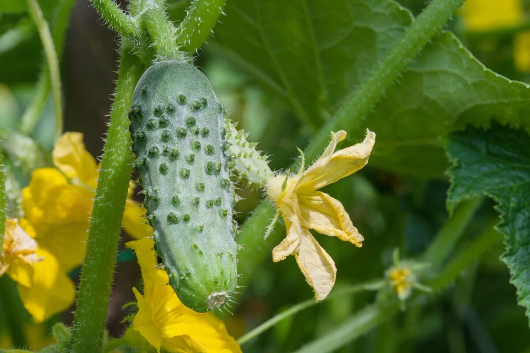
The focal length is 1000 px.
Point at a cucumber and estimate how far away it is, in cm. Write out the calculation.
Pixel: (186, 181)
Edges: (165, 63), (207, 308)
Size in the image = √((207 - 165)² + (308 - 63)²) = 249 px
True size ≈ 7.4 cm
Depth = focal length · true size / size in the image = 1000 · 7.4 / 249 = 29.7 cm
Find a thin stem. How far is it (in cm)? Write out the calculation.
Pixel: (302, 307)
Edges: (237, 339), (381, 280)
Size in the image = √((381 - 237)² + (339 - 280)²) = 156 px
True size ≈ 6.0 cm
Depth = focal length · true size / size in the image = 1000 · 6.0 / 156 = 38.5 cm
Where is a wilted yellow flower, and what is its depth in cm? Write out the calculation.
Pixel: (318, 210)
Edges: (316, 299), (337, 132)
Size in the image = √((337 - 316)² + (299 - 132)²) = 168 px
True size ≈ 5.2 cm
Depth = focal length · true size / size in the image = 1000 · 5.2 / 168 = 31.0 cm
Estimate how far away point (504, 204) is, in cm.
37.2
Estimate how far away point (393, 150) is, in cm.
46.1
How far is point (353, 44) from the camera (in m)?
0.43
